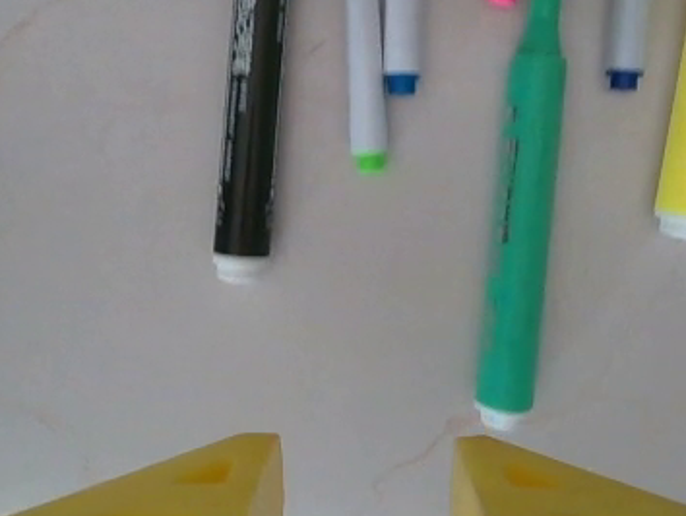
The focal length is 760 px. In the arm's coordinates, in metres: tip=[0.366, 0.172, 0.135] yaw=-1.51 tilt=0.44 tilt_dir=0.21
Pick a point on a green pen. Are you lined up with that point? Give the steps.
Green pen: at (522, 191)
Going straight down, the gripper lands at: (395, 308)
Gap right in the picture ≈ 0.032 m
Gap up in the picture ≈ 0.033 m
Picture right, in the arm's axes = (cos(yaw), sin(yaw)) = (cos(-1.51), sin(-1.51)) = (0.061, -0.998)
Picture up, in the arm's axes = (-sin(yaw), cos(yaw)) = (0.998, 0.061)
Move = gap right × picture right + gap up × picture up = 0.032 × (0.061, -0.998) + 0.033 × (0.998, 0.061) = (0.035, -0.030) m
New position = tip + move = (0.366, 0.172) + (0.035, -0.030) = (0.401, 0.142) m
Length of the move = √(0.035² + (-0.030)²) = 0.046 m
Lined up (within 0.02 m)? 0.046 ≥ 0.02, so no
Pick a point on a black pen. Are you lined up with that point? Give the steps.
Black pen: at (254, 55)
Going straight down, the gripper lands at: (395, 308)
Gap right in the picture ≈ -0.037 m
Gap up in the picture ≈ 0.067 m
Picture right, in the arm's axes = (cos(yaw), sin(yaw)) = (cos(-1.51), sin(-1.51)) = (0.061, -0.998)
Picture up, in the arm's axes = (-sin(yaw), cos(yaw)) = (0.998, 0.061)
Move = gap right × picture right + gap up × picture up = -0.037 × (0.061, -0.998) + 0.067 × (0.998, 0.061) = (0.065, 0.041) m
New position = tip + move = (0.366, 0.172) + (0.065, 0.041) = (0.431, 0.213) m
Length of the move = √(0.065² + 0.041²) = 0.077 m
Lined up (within 0.02 m)? 0.077 ≥ 0.02, so no
